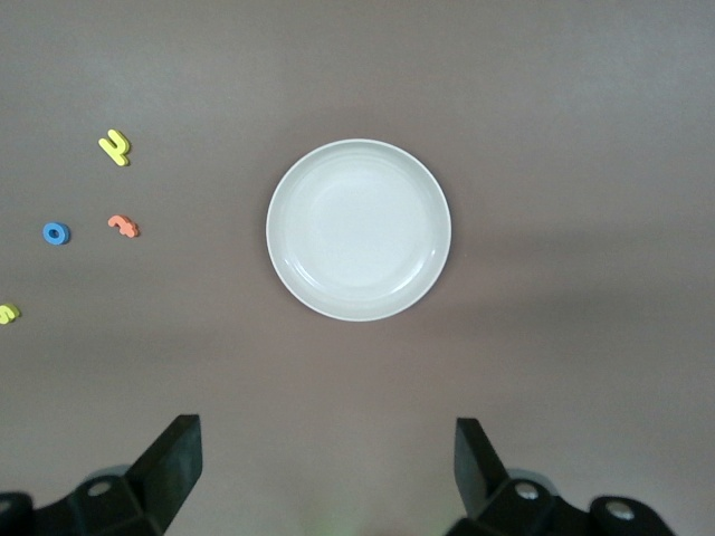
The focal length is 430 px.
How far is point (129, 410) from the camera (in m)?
0.553
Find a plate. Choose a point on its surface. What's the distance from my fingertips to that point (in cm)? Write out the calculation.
Where the fingertips would meet: at (331, 427), depth ≈ 16.4 cm
Plate: at (359, 226), depth ≈ 48.1 cm
Ahead = object depth - fingertip depth = 48.1 - 16.4 = 31.7 cm
Right of the fingertips ≈ 0.9 cm
Down from the fingertips ≈ -10.8 cm
Total distance = √(ahead² + right² + down²) = √(31.7² + 0.9² + (-10.8)²) = 33.5 cm
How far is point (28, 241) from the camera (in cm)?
49.5
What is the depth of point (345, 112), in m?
0.454
